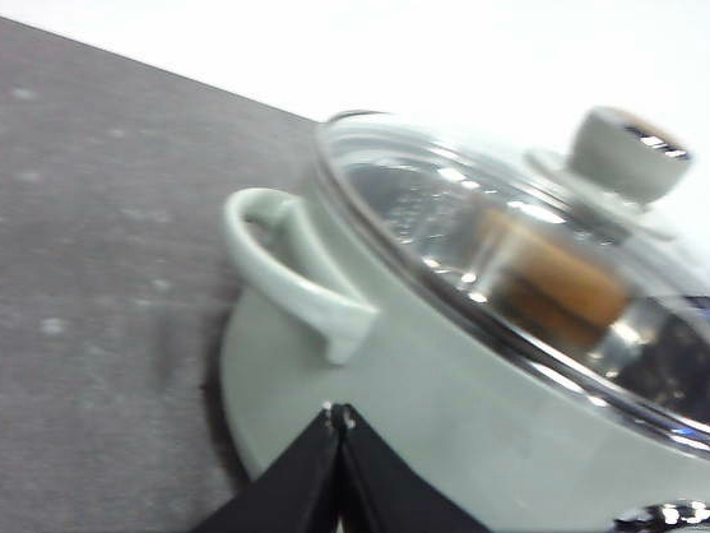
From the tips of the fingers, how far forward along the approach axis is the steamer at pixel (456, 422)? Reply in plain English. -> The forward offset of the steamer at pixel (456, 422) from the gripper's fingertips along the gripper's axis is 3.6 cm.
Determine the left-right offset of the steamer at pixel (456, 422) from the fingertips. Reply in plain English. -> The side-to-side move that centers the gripper on the steamer at pixel (456, 422) is 3.6 cm right.
